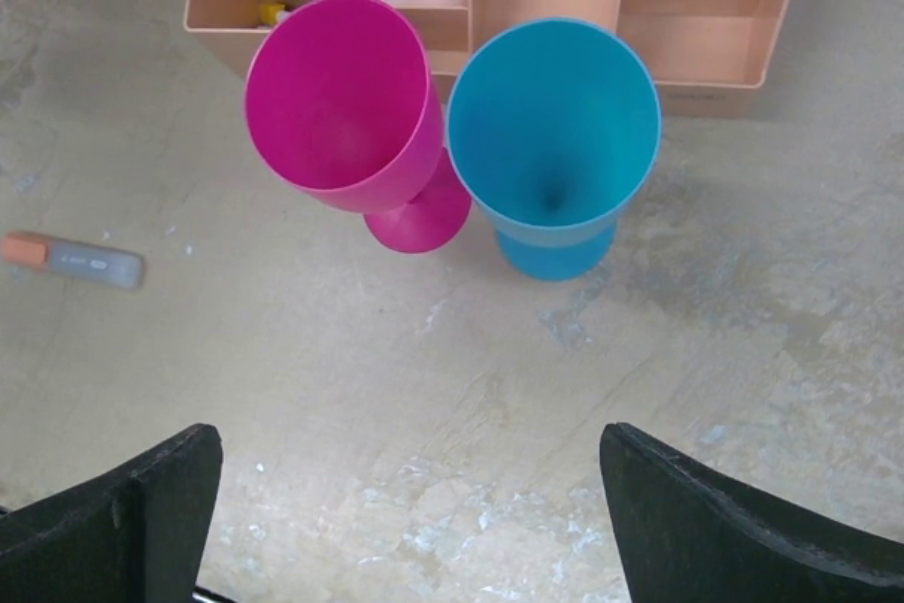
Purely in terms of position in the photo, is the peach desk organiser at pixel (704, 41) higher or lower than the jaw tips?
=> higher
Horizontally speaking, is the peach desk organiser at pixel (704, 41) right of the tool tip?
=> yes
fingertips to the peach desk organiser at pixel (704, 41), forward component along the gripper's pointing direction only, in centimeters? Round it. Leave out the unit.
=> 32
